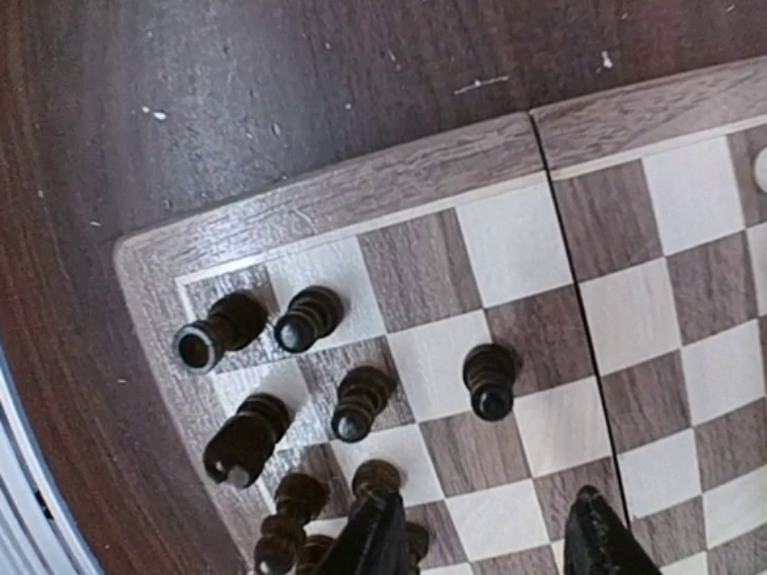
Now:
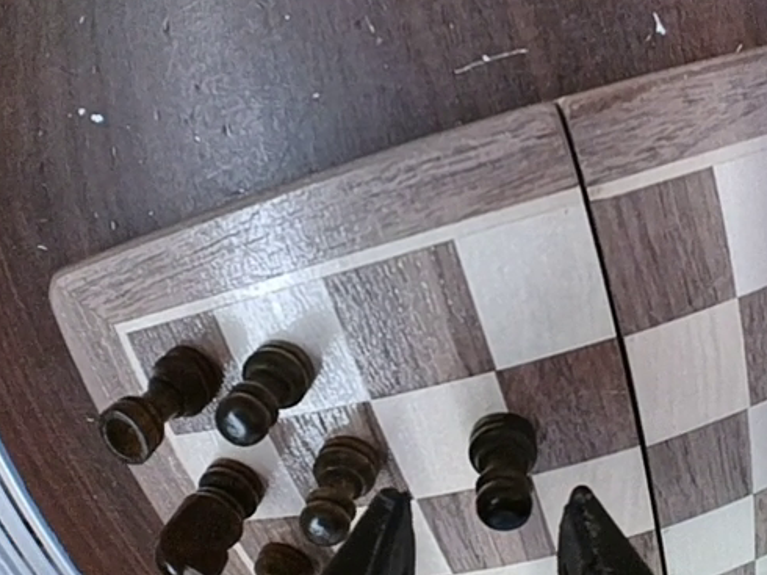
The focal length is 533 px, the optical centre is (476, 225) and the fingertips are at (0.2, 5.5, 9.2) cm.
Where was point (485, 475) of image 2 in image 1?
[477, 379]
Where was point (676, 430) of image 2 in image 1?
[623, 363]
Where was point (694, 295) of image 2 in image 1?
[631, 253]
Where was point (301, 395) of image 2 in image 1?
[333, 327]
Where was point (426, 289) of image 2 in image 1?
[433, 244]
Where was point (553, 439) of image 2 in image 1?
[527, 367]
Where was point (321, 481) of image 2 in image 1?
[346, 397]
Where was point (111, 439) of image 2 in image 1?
[182, 354]
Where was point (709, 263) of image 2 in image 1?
[642, 230]
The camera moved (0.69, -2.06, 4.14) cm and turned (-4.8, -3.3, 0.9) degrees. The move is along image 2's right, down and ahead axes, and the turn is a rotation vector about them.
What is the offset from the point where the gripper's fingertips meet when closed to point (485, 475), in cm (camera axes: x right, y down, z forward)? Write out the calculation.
Same point in image 1: (477, 379)
Lens distortion: too large to triangulate
Depth by eye ≈ 9.9 cm
Right of the camera ≈ 0.2 cm
Down from the camera ≈ 5.0 cm
From the fingertips = (right, down, depth) - fingertips = (0.2, 5.0, 9.9) - (0.2, 5.5, 9.2) = (0.0, -0.5, 0.7) cm
Is that point where the fingertips would close? maybe
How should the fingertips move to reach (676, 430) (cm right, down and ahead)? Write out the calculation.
Same point in image 1: (623, 363)
Lens distortion: too large to triangulate
Depth by eye ≈ 11.6 cm
Right of the camera ≈ 4.9 cm
Down from the camera ≈ 4.9 cm
From the fingertips = (right, down, depth) - fingertips = (4.9, 4.9, 11.6) - (0.2, 5.5, 9.2) = (4.7, -0.6, 2.4) cm
Is that point where the fingertips would close? no
